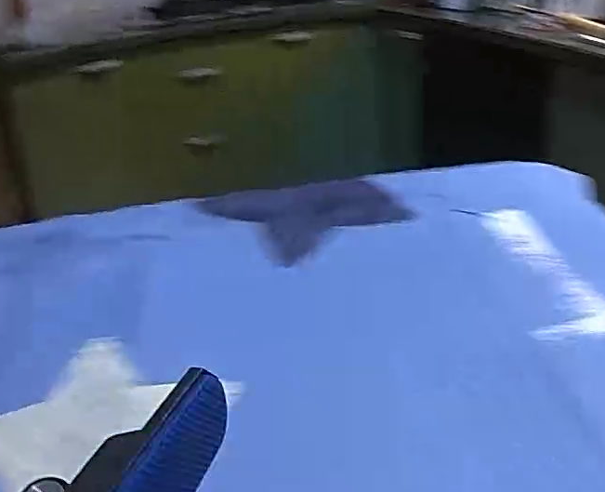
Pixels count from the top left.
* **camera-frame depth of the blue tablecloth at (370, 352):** 40.5 centimeters
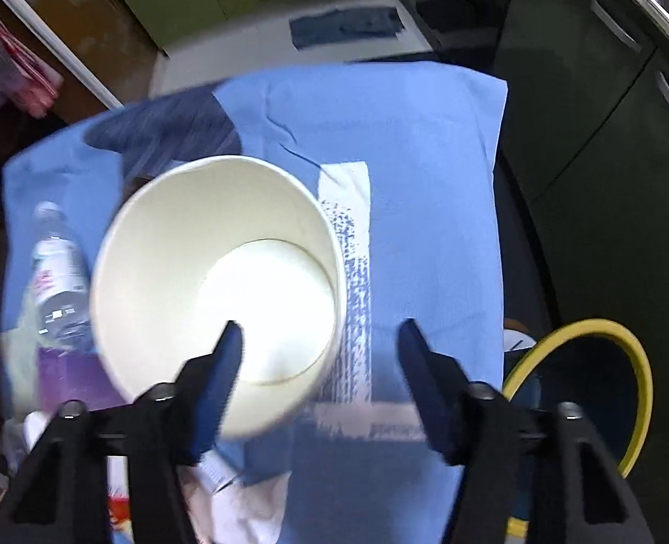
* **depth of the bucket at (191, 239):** 18.4 centimeters
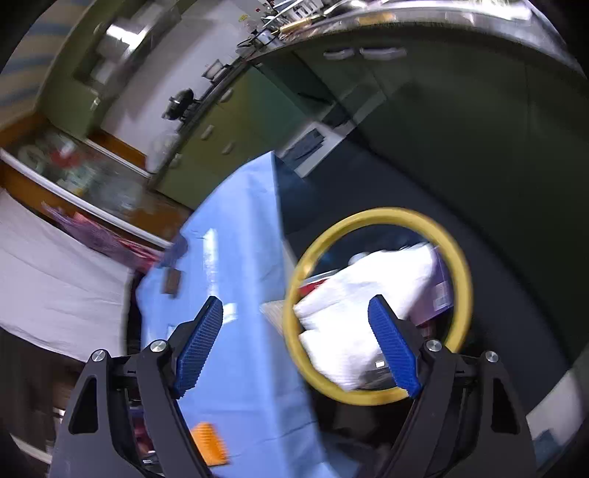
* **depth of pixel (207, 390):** 29.0 centimeters
